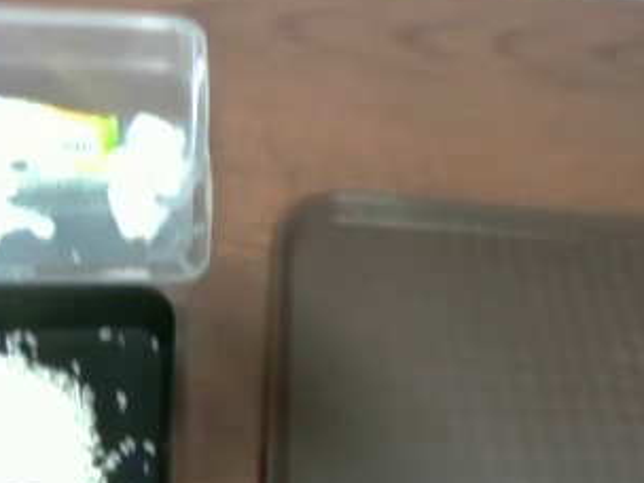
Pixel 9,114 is 4.8 centimeters above the table.
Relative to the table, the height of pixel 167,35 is 9.8 centimeters.
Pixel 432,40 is 0.0 centimeters above the table.
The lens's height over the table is 39.2 centimeters.
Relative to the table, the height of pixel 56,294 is 3.1 centimeters.
